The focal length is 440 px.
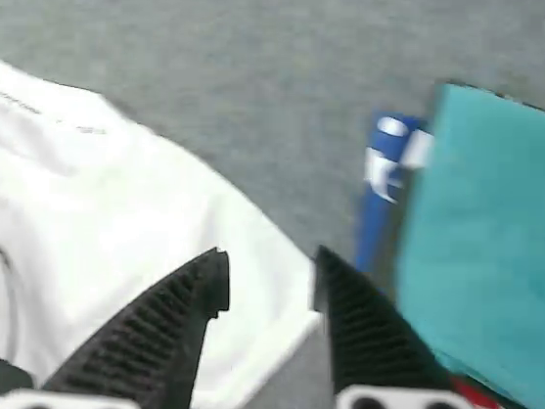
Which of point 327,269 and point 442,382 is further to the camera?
point 327,269

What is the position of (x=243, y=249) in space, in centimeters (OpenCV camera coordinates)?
(-1.8, 2.8, 27.7)

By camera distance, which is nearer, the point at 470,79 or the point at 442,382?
the point at 442,382

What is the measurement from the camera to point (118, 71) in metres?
0.275

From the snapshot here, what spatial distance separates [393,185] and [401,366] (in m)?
0.185

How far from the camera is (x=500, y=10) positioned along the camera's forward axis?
0.963 ft

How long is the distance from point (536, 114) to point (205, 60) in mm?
187

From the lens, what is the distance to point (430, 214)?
0.224 meters

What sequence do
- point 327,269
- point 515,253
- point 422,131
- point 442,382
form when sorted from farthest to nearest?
point 422,131 > point 515,253 > point 327,269 > point 442,382

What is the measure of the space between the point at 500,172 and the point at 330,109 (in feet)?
0.349

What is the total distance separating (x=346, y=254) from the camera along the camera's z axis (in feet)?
0.925

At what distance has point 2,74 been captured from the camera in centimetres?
27.0

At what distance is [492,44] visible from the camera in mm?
293

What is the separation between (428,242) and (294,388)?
0.128m

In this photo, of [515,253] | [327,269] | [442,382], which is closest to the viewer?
[442,382]

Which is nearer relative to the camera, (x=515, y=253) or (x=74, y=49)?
(x=515, y=253)

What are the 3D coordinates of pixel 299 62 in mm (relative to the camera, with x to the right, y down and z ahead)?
(17, -91, 284)

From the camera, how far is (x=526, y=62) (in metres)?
0.294

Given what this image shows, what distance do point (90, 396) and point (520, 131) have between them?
22.5 cm

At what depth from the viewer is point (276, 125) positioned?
0.922 ft

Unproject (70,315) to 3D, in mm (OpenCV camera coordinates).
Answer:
(-123, 68, 269)

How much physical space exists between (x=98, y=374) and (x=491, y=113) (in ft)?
0.715

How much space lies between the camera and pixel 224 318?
0.275m
